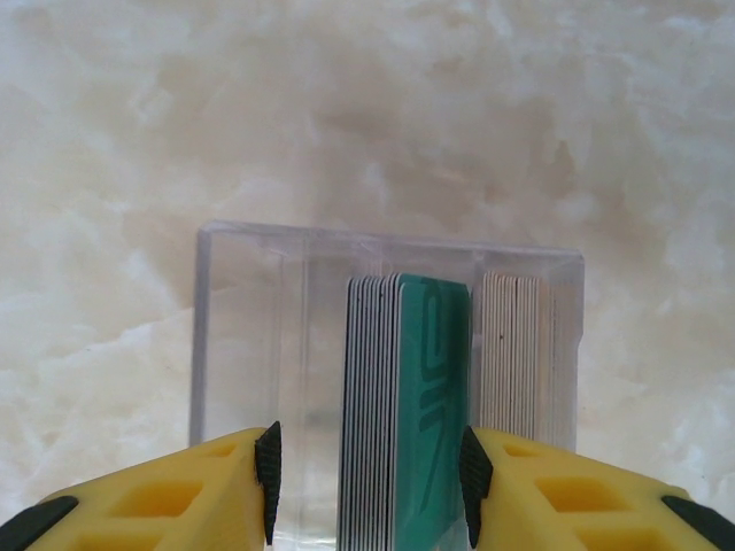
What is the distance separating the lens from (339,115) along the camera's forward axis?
0.541 ft

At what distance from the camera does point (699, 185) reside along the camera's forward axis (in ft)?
0.61

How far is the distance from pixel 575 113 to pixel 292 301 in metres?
0.13

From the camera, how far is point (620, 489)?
2.54 inches

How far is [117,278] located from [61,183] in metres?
0.04

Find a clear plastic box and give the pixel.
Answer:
(241, 332)

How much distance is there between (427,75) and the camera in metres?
0.17

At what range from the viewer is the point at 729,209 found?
0.19 m

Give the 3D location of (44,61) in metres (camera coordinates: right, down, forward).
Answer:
(-0.110, -0.074, 0.151)

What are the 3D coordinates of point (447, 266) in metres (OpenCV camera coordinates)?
(0.030, -0.005, 0.168)

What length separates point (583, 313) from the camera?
17.5cm

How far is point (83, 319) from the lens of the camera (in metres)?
0.15

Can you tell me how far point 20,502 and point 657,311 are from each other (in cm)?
23.8

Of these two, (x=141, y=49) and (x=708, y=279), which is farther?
(x=708, y=279)

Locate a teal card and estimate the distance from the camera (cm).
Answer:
[434,389], 11.6 cm

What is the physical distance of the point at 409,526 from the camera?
0.10 metres

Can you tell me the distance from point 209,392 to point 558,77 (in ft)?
0.58

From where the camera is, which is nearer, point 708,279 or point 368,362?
point 368,362

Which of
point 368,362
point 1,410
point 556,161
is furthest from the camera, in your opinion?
point 556,161
